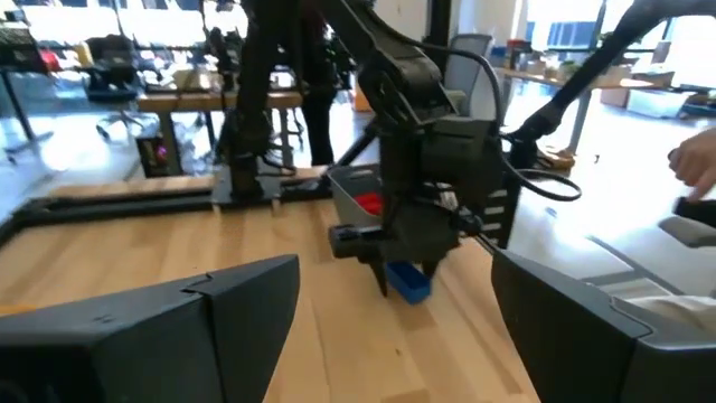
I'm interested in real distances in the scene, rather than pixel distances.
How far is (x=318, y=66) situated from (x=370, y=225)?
1.73 meters

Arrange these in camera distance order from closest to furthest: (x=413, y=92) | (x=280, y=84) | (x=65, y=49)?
1. (x=413, y=92)
2. (x=280, y=84)
3. (x=65, y=49)

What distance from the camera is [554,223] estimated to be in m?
2.43

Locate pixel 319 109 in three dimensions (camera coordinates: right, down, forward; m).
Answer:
(-0.251, -0.567, 2.151)

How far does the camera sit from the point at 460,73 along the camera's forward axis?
2530mm

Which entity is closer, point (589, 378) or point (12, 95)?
point (589, 378)

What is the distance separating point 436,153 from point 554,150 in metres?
3.61

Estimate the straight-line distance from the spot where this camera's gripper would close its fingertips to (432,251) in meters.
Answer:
0.27

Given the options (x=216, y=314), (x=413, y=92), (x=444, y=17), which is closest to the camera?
(x=216, y=314)

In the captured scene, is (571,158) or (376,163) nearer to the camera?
(376,163)

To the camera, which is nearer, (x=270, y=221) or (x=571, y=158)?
(x=270, y=221)

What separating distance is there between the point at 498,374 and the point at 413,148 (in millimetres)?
239

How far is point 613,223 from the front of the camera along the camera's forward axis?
2.42 metres

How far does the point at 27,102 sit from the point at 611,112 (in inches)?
279.62

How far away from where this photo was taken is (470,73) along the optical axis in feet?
8.17

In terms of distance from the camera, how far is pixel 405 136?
1.173ft

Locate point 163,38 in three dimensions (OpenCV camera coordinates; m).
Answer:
(-2.040, -1.713, 3.700)

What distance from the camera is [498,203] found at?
814mm

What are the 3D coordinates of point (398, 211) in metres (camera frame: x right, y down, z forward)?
(0.039, 0.007, 0.383)

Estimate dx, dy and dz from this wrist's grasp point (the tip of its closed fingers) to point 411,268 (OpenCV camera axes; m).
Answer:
(0.054, 0.063, 0.363)

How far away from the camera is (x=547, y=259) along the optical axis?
2044 millimetres

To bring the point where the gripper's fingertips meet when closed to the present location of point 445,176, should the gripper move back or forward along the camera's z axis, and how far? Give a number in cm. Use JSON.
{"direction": "forward", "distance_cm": 23.6}

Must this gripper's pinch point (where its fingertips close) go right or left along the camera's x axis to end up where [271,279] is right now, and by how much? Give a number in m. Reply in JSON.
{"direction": "left", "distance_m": 0.032}

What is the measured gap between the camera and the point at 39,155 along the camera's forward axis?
10.647 ft

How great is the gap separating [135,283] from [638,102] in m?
5.82

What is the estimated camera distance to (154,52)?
3.69 meters

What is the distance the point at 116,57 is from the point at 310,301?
3.86 metres
